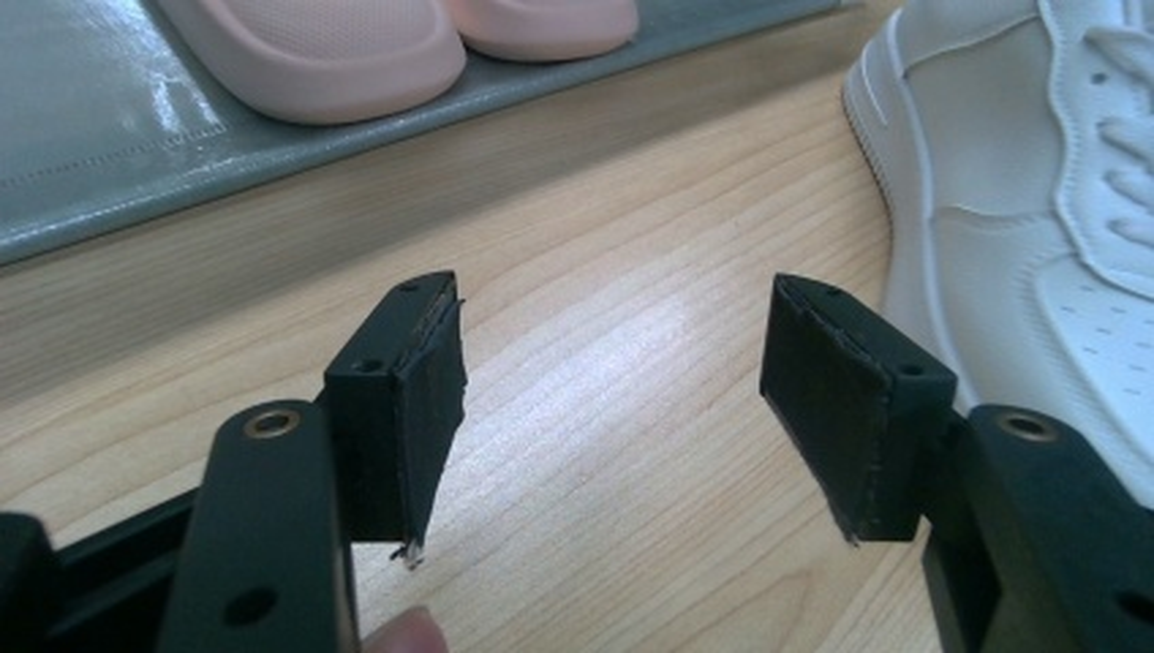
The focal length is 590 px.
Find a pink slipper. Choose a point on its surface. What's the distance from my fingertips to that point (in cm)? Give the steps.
Where the fingertips would meet: at (602, 301), depth ≈ 10.8 cm
Pink slipper: at (325, 61), depth ≈ 18.9 cm
Forward = object depth - fingertip depth = 18.9 - 10.8 = 8.1 cm
Right of the fingertips ≈ -8.6 cm
Down from the fingertips ≈ -8.1 cm
Distance = sqrt(forward^2 + right^2 + down^2) = sqrt(8.1^2 + (-8.6)^2 + (-8.1)^2) = 14.3 cm
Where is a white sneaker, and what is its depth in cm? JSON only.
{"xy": [1000, 88], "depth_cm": 20.8}
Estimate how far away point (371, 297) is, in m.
0.18
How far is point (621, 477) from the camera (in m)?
0.17
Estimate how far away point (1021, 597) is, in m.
0.05
